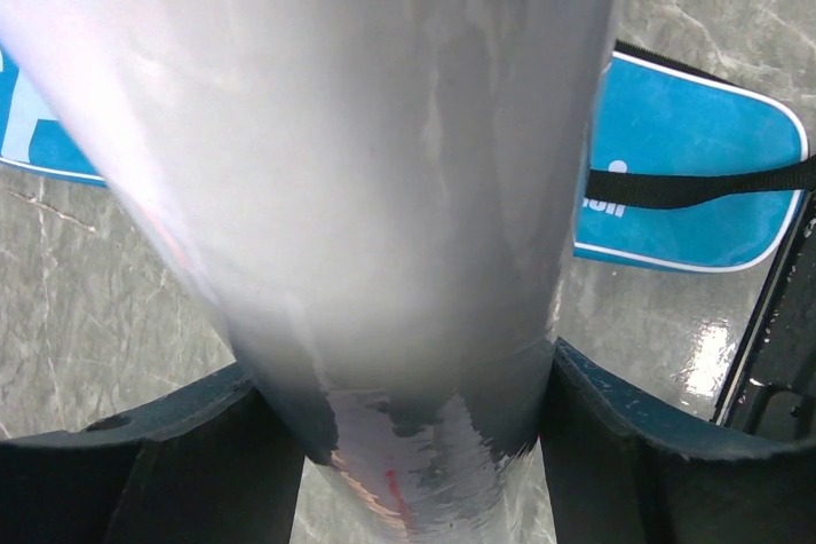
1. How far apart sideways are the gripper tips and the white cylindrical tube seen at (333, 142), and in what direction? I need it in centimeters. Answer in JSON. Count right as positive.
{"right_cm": -0.6}
